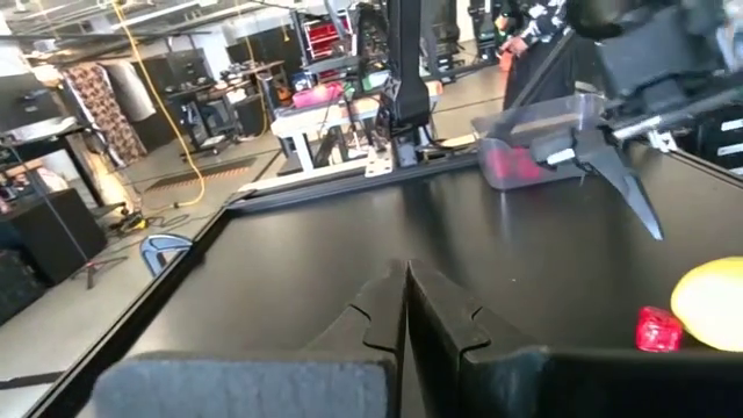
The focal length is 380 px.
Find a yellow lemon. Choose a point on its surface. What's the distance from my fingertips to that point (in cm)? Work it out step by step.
Where the fingertips would meet: at (408, 278), depth ~ 11.0 cm
Yellow lemon: at (708, 292), depth ~ 24.5 cm
Forward = object depth - fingertip depth = 24.5 - 11.0 = 13.5 cm
Right of the fingertips ~ 21.0 cm
Down from the fingertips ~ 3.3 cm
Total distance = sqrt(forward**2 + right**2 + down**2) = sqrt(13.5**2 + 21.0**2 + 3.3**2) = 25.2 cm
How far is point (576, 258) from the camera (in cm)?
37.4
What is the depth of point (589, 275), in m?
0.35
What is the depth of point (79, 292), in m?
2.54
